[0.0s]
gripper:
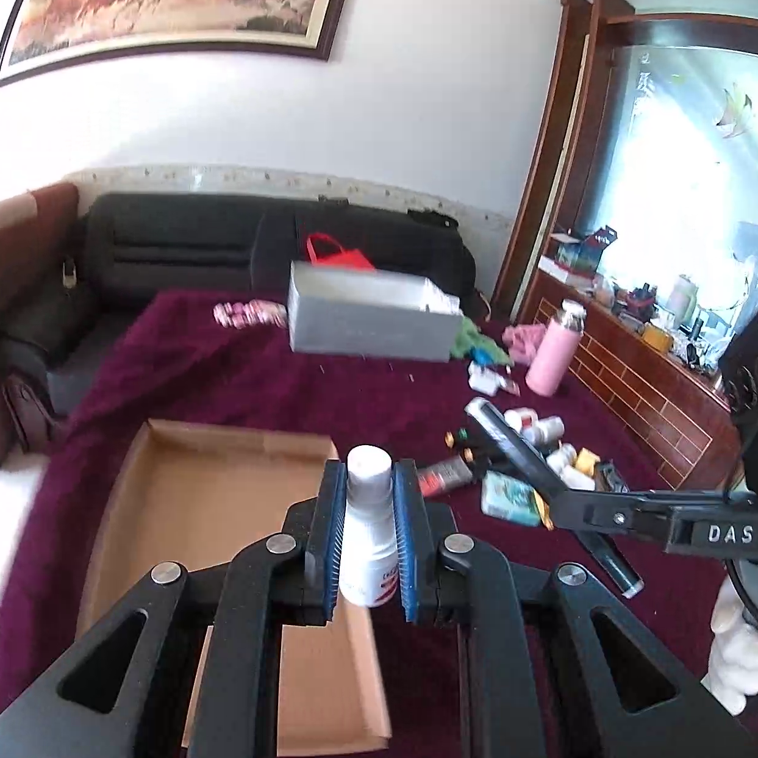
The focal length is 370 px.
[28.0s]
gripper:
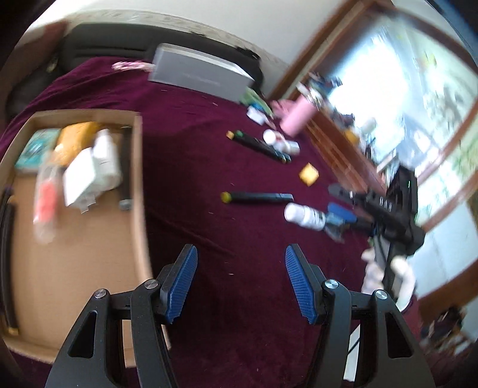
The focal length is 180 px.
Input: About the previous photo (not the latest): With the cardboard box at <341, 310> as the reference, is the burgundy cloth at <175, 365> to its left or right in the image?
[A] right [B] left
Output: B
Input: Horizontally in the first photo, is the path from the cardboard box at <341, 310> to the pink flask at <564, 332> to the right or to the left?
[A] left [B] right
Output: B
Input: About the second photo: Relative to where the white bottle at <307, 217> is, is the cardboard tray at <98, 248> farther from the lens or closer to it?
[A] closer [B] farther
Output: A
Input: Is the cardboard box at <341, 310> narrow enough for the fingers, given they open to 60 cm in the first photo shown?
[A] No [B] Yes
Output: B
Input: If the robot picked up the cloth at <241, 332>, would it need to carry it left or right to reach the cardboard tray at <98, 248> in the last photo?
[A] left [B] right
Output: A
